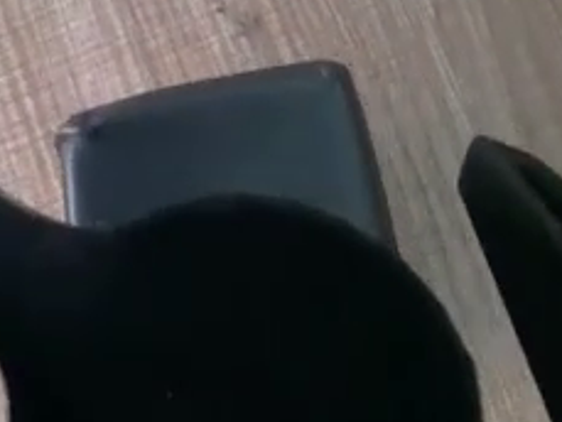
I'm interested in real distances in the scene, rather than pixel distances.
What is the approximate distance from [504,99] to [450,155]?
1.7 centimetres

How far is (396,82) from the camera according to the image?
0.194m

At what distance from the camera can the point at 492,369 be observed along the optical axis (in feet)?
0.621

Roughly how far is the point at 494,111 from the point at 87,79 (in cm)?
9.4

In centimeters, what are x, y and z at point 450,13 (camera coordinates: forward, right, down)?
(19.5, 3.7, -4.5)

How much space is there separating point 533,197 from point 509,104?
8.1 centimetres

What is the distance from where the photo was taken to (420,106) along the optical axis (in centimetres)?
19.3

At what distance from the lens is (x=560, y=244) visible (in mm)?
109

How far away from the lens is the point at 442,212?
0.192 m

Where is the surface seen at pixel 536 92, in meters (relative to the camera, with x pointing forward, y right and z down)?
(0.195, 0.055, -0.027)

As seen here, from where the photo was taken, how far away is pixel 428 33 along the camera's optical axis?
0.195 meters

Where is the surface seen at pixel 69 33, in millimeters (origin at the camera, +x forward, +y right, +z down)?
(190, -51, -43)

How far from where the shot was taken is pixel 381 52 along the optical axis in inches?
7.63

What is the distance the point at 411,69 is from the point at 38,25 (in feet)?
0.291

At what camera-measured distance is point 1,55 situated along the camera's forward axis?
0.189 metres

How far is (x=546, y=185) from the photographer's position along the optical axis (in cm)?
12.0
